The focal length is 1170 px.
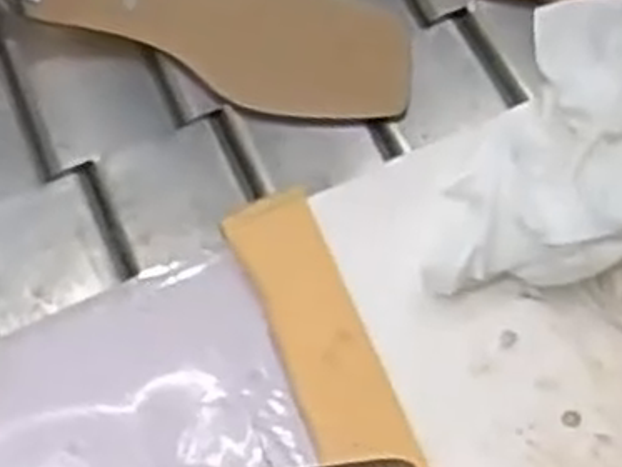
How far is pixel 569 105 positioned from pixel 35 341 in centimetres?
22.1

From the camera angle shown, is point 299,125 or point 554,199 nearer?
point 554,199

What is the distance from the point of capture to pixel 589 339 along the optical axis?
0.422 metres

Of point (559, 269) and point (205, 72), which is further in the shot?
point (205, 72)

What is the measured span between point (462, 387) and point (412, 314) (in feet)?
0.102

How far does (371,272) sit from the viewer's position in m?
0.432

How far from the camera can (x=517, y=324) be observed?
0.424 metres

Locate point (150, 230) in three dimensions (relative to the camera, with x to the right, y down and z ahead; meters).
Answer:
(-0.070, -0.001, 0.509)

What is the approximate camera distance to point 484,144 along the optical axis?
45.8 cm

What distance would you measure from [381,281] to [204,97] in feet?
0.491

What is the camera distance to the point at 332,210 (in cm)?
44.5

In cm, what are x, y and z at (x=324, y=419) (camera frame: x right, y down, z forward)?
(0.5, 6.4, 41.5)

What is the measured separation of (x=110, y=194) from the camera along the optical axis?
0.517m

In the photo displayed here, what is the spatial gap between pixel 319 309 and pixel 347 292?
12 mm

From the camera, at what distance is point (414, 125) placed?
530mm

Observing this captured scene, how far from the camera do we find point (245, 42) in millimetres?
542

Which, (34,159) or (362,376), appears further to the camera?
(34,159)

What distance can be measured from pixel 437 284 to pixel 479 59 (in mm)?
163

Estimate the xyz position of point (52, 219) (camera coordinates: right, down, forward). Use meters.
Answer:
(-0.113, -0.006, 0.511)

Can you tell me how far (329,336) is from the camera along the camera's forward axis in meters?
0.426

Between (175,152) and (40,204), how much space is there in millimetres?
64
